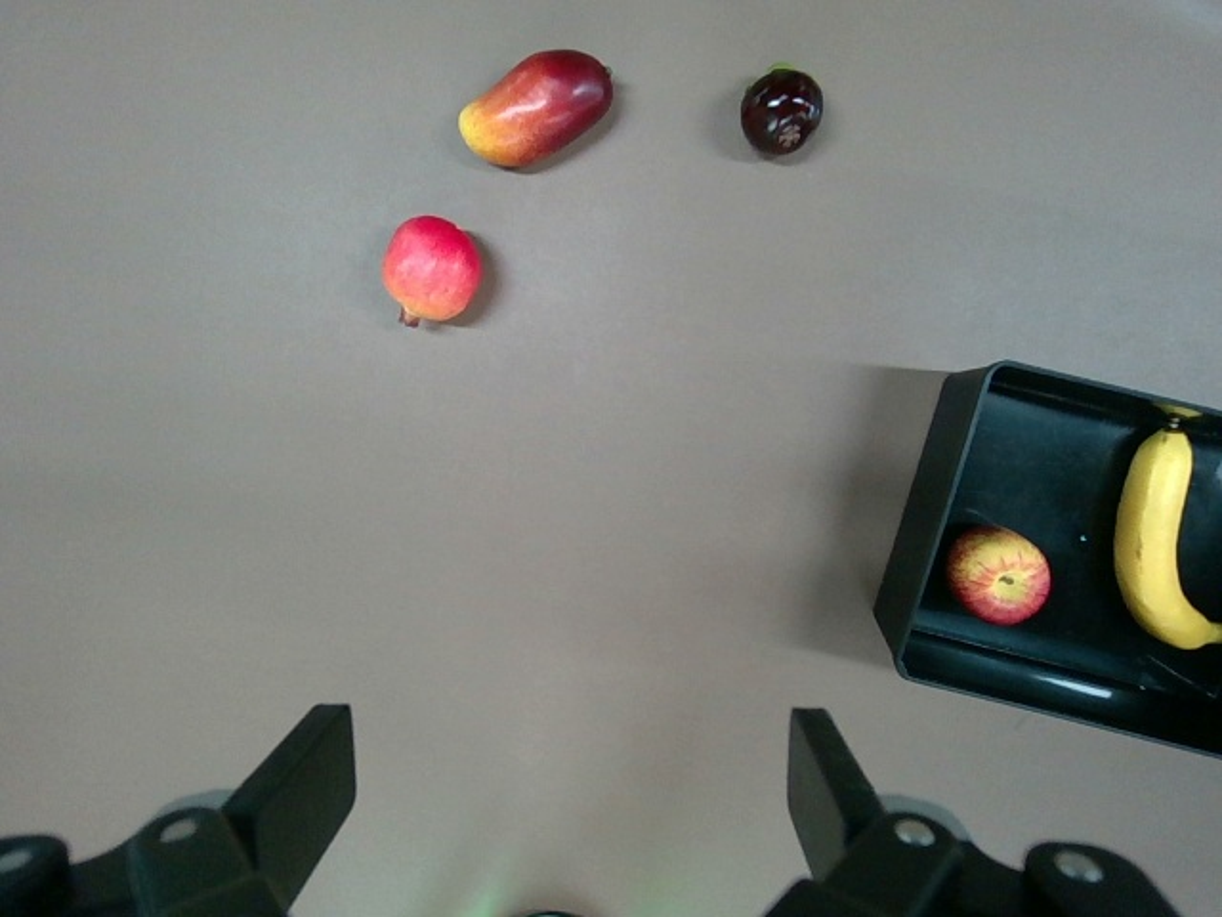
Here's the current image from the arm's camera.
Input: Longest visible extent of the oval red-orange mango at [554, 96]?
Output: 4.4 inches, roughly.
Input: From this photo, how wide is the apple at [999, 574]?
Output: The apple at [999, 574]: about 3.2 inches.
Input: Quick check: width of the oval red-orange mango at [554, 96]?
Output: Close to 2.6 inches.
